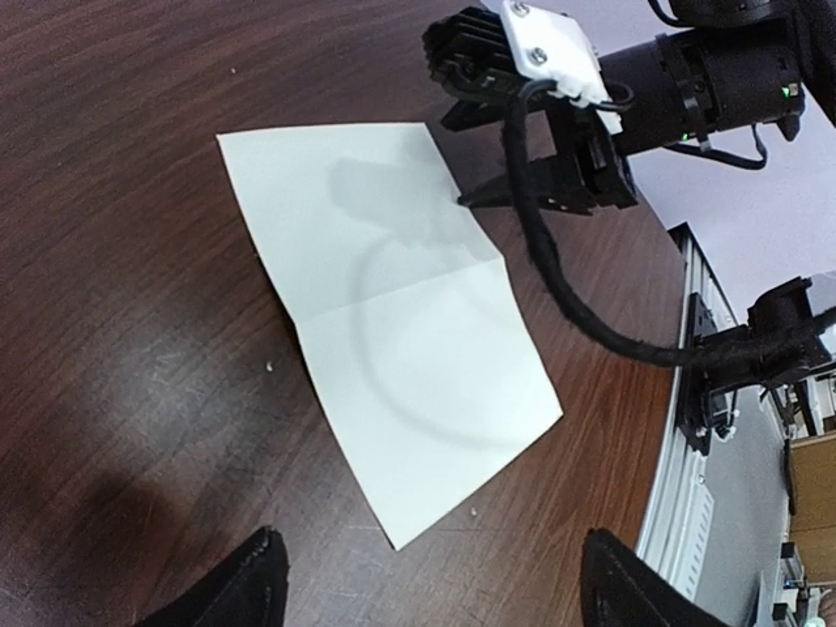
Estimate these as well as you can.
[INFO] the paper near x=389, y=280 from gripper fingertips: 15 cm
